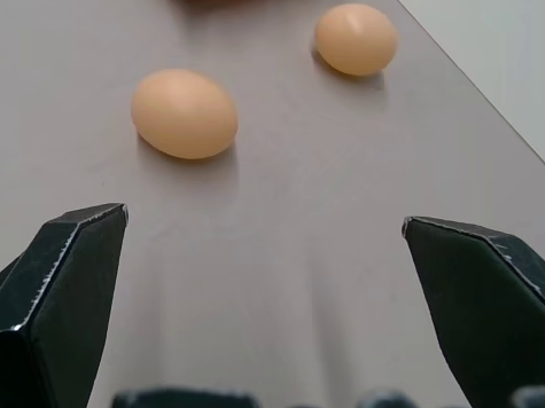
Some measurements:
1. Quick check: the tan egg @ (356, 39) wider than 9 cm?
no
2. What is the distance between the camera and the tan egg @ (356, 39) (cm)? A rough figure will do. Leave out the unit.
25
